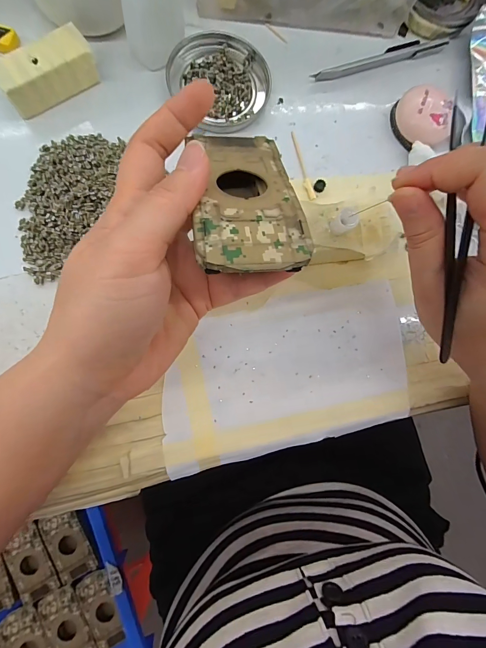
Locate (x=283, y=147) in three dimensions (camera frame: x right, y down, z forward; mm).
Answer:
(33, -142, 259)

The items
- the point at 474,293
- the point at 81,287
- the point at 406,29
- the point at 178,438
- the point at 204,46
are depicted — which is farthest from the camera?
the point at 406,29

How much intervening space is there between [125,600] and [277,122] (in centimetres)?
56.3

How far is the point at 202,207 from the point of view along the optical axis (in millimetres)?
140

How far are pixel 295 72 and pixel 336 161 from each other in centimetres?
8.2

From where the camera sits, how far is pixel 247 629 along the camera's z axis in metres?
0.182

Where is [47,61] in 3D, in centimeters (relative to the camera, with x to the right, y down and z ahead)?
(-13.3, -17.8, 21.8)

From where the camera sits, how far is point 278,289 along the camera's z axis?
244mm

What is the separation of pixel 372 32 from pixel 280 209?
0.883ft

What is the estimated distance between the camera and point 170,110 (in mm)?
154

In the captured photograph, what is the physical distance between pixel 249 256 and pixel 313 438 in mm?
163

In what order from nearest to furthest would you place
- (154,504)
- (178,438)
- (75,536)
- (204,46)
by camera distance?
(178,438) < (204,46) < (154,504) < (75,536)

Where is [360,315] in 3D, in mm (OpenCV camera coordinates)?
(90, -7, 248)

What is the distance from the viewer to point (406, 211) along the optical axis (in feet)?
0.528

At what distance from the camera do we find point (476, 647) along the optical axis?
0.165 meters

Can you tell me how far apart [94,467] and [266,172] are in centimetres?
20.6

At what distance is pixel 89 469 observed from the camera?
20.8 cm

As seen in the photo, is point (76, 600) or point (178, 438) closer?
point (178, 438)

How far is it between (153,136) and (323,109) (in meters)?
0.182

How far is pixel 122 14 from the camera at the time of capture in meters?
0.226

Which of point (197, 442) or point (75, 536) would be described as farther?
point (75, 536)

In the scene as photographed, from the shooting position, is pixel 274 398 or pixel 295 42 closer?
pixel 274 398

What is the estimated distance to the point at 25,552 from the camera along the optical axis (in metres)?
0.440
